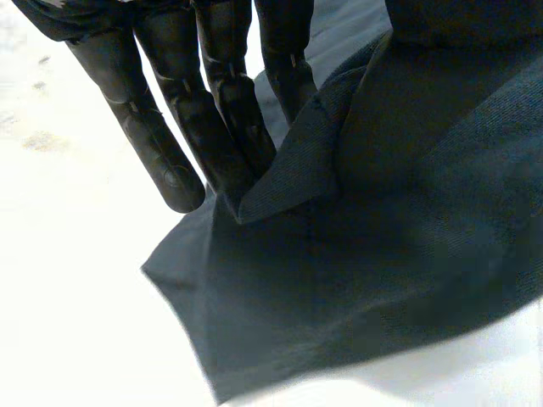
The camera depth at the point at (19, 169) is 17.9 inches.
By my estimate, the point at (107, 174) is 21.1 inches from the camera.
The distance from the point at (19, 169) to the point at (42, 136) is 2.2 inches.
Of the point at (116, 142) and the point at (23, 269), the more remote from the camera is the point at (116, 142).
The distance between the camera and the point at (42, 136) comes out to 18.8 inches.
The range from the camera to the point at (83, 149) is 20.3 inches.
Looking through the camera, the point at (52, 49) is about 19.5 inches away.
